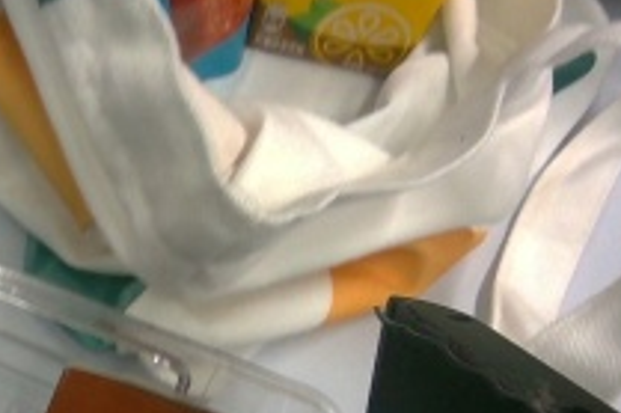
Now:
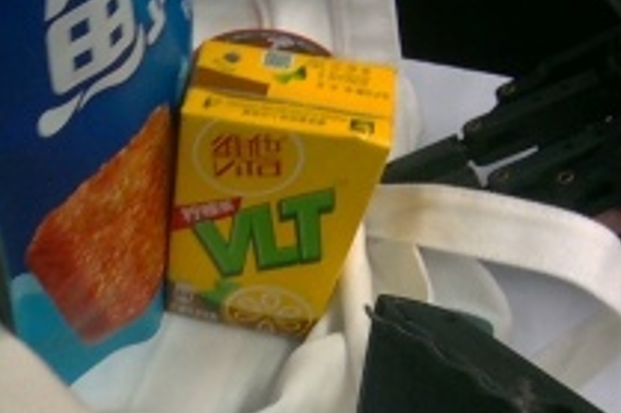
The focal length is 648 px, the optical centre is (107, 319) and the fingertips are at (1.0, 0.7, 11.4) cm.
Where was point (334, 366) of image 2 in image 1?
[437, 82]
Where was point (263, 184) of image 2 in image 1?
out of view
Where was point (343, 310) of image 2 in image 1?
[445, 31]
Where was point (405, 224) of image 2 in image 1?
out of view
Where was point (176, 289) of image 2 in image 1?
[266, 15]
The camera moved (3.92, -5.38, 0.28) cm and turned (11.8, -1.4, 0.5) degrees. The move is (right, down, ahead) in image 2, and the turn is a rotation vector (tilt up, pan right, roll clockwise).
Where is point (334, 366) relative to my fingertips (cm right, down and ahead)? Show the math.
In image 1: (437, 82)
Lens distortion: small
Corrected for the turn = (437, 82) rotated by (-11.8, 1.4, -0.5) degrees = (438, 220)
Parallax in y = 220 - 366 = -146 px
Pixels from centre = 220 - 319 = -99 px
Depth = (focal length * move down - pixels from centre * move ahead) / parallax = (648 * (-5.38) - (-99) * 0.28) / (-146) = (-3486.24 - (-27.72)) / (-146) = -3458.52 / (-146) = 23.7 cm
Right of the camera = (x - centre x) * depth / focal length = (334 - 107) * 23.7 / 648 = 8.3 cm
Down from the camera = (y - centre y) * depth / focal length = (366 - 319) * 23.7 / 648 = 1.7 cm
From the fingertips = (right, down, depth) - fingertips = (8.3, 1.7, 23.7) - (1.0, 0.7, 11.4) = (7.3, 1.0, 12.3) cm
Is that point where the fingertips would close? no
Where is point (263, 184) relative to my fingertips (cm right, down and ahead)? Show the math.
In image 1: out of view, so can't triangulate
Depth by eye ≈ 21.2 cm
Right of the camera = (x - centre x) * depth / focal length = (263 - 107) * 21.2 / 648 = 5.1 cm
Down from the camera = (y - centre y) * depth / focal length = (184 - 319) * 21.2 / 648 = -4.4 cm
From the fingertips = (right, down, depth) - fingertips = (5.1, -4.4, 21.2) - (1.0, 0.7, 11.4) = (4.1, -5.1, 9.8) cm
Is that point where the fingertips would close? no
